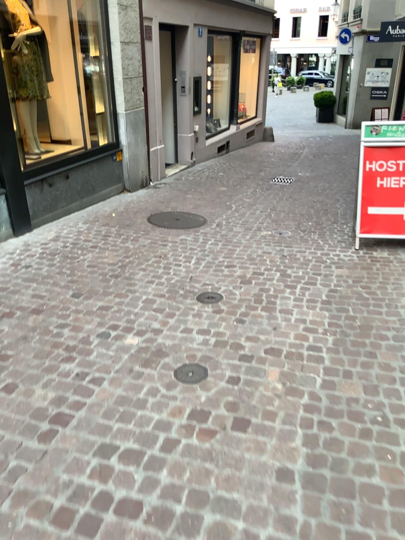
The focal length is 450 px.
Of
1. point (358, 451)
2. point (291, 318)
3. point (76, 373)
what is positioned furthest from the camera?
point (291, 318)

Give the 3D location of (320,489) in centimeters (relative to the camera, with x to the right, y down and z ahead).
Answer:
(47, 89, 176)

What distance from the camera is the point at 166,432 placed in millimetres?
2051

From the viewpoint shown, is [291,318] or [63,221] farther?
[63,221]

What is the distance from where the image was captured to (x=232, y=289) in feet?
11.4

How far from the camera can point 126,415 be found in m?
2.16

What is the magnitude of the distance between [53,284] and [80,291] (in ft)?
0.86

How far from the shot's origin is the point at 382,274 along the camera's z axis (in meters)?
3.64

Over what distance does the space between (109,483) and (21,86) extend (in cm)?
403

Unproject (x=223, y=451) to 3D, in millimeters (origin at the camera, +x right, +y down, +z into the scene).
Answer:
(95, 811, 1937)

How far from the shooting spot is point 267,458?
190cm

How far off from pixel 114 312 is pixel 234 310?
84cm

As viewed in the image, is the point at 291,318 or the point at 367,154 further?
the point at 367,154

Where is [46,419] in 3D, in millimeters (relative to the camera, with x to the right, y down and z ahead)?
(-732, 734, 2109)

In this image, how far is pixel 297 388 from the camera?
2.33 meters

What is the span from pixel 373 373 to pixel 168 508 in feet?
4.36

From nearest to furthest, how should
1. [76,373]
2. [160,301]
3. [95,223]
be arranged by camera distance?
[76,373]
[160,301]
[95,223]

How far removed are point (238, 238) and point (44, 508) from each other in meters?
3.31

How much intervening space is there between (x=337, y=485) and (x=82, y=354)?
1550 millimetres

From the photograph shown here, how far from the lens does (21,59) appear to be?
443 centimetres

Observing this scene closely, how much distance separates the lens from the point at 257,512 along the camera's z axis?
5.47 feet

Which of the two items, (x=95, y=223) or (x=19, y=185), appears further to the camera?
(x=95, y=223)

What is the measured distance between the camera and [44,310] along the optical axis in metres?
3.12
